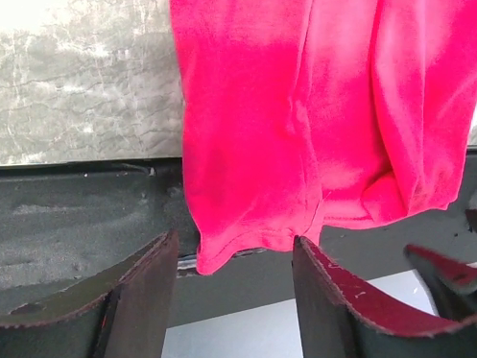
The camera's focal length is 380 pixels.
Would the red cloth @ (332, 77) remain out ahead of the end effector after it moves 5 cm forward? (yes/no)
yes

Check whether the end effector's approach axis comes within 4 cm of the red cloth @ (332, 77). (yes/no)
no

